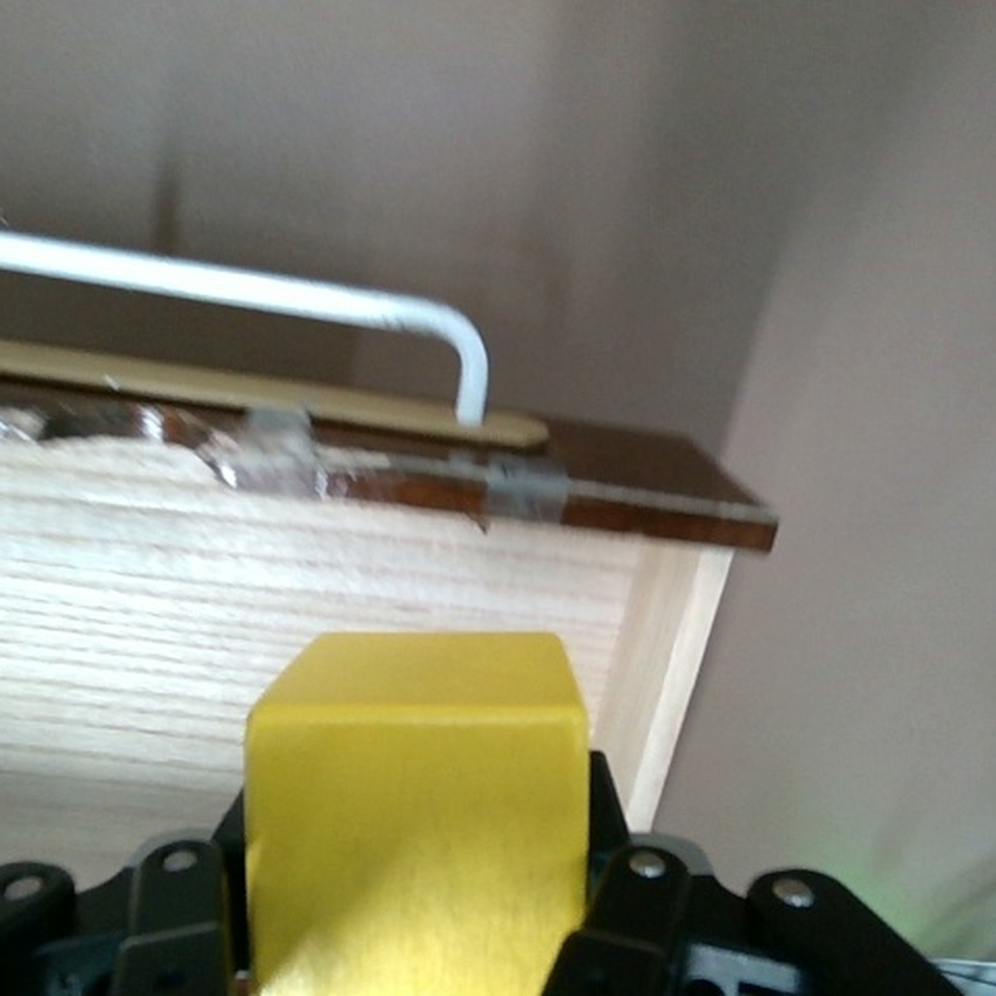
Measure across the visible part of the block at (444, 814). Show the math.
Physical size ≈ 5.1 cm
Endpoints: (245, 814), (586, 814)
Size in the image = 586 − 245 = 341 px
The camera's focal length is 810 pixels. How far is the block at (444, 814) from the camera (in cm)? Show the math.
Distance from the camera = focal length × physical size / size in the image = 810 × 5.1 / 341 = 12.1 cm
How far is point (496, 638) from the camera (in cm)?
16.2
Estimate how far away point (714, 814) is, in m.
0.487
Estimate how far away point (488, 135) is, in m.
0.328
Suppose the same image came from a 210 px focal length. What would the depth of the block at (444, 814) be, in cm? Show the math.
Distance from the camera = focal length × physical size / size in the image = 210 × 5.1 / 341 = 3.1 cm
